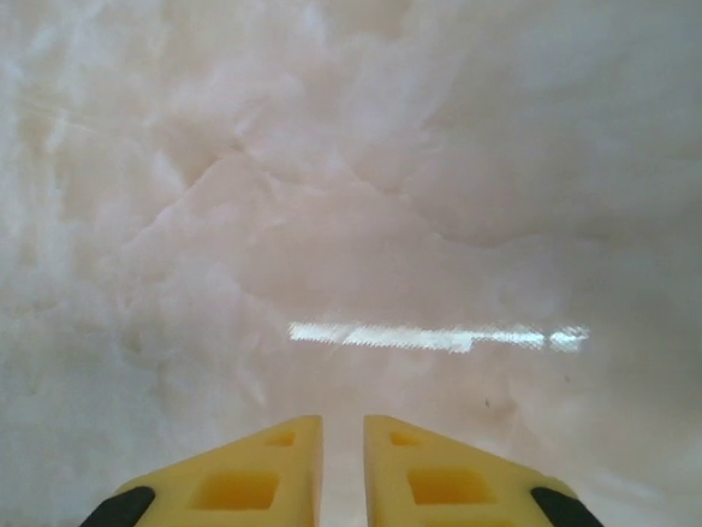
Which is at a greater distance from the camera, the surface at column 84, row 379 or the surface at column 210, row 10?
a. the surface at column 84, row 379 b. the surface at column 210, row 10
a. the surface at column 84, row 379
How far back from the lens is the surface at column 444, row 177?
a. 14.1 centimeters b. 26.3 centimeters
a. 14.1 centimeters
Could you check which is nearer to the camera, the surface at column 552, row 226 or the surface at column 247, row 94?
a. the surface at column 552, row 226 b. the surface at column 247, row 94
a. the surface at column 552, row 226
What's the z-distance of the surface at column 10, row 195 from the camera?
a. 37.3 centimeters b. 12.4 centimeters c. 25.8 centimeters d. 17.8 centimeters
c. 25.8 centimeters
what depth is the surface at column 595, row 75 at
a. 12.3 centimeters b. 19.2 centimeters
a. 12.3 centimeters
What distance separates the surface at column 84, row 379 from the surface at column 210, row 10?
a. 17.5 centimeters b. 8.0 centimeters c. 38.2 centimeters d. 3.7 centimeters
a. 17.5 centimeters
